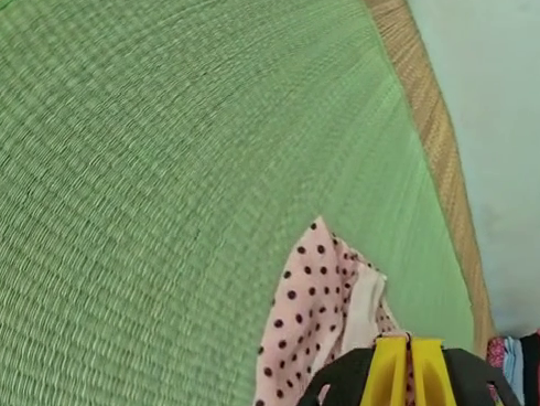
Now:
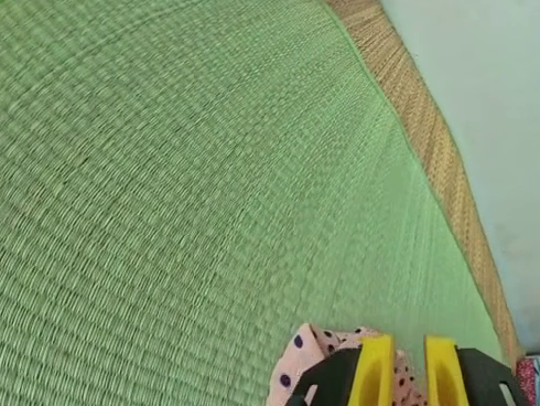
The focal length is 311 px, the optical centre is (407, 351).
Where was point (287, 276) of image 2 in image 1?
[309, 188]
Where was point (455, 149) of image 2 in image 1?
[452, 131]
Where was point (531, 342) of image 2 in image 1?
[505, 325]
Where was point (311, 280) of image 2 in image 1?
[324, 197]
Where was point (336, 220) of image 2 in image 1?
[347, 161]
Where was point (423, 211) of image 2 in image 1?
[415, 174]
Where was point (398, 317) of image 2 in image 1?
[383, 248]
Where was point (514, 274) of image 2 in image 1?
[494, 255]
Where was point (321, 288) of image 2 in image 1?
[330, 205]
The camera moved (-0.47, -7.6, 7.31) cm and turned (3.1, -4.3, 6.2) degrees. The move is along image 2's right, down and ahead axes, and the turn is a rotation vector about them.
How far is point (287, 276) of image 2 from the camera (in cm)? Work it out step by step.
In image 1: (309, 188)
Lens distortion: too large to triangulate
Depth by eye ~ 19.5 cm
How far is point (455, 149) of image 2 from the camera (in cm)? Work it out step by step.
In image 1: (452, 131)
Lens distortion: too large to triangulate
Depth by eye ~ 66.0 cm
